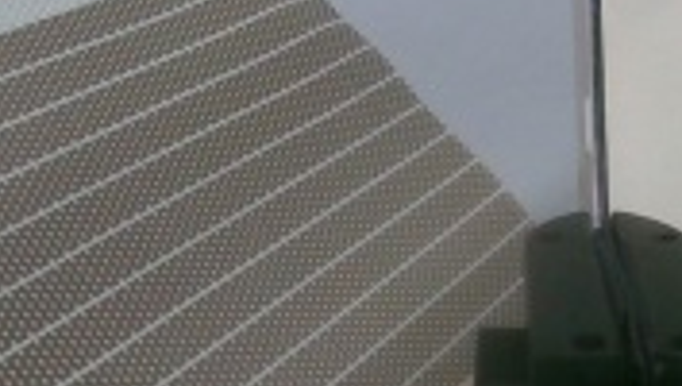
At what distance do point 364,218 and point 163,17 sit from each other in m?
0.084

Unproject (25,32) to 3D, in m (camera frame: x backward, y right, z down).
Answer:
(-0.249, -0.082, -0.042)

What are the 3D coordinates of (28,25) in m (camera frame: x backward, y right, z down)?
(-0.250, -0.082, -0.045)

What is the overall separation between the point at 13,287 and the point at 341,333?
0.252 feet

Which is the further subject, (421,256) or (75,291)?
(421,256)

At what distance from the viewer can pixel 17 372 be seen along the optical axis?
201 mm

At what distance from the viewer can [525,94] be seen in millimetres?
290

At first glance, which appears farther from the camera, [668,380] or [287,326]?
[287,326]

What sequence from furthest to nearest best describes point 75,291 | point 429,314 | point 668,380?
point 429,314, point 75,291, point 668,380

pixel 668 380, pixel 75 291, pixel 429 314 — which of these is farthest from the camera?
pixel 429 314

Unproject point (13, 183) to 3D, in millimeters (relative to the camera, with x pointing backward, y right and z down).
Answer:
(-224, -77, -2)

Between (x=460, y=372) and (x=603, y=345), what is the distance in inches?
6.10

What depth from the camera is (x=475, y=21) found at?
0.302 meters

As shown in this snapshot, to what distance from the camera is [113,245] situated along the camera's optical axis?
0.223 m

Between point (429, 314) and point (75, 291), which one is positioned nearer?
point (75, 291)

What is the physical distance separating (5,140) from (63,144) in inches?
0.50

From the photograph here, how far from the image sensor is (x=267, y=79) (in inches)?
10.35

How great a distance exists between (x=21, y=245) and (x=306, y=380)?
0.074 m

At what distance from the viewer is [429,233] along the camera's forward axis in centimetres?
24.9

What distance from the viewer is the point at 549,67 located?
301 mm

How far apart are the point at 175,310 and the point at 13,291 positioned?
35mm

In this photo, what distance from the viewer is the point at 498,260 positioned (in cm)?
25.1

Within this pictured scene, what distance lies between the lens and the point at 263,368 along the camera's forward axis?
0.706 ft
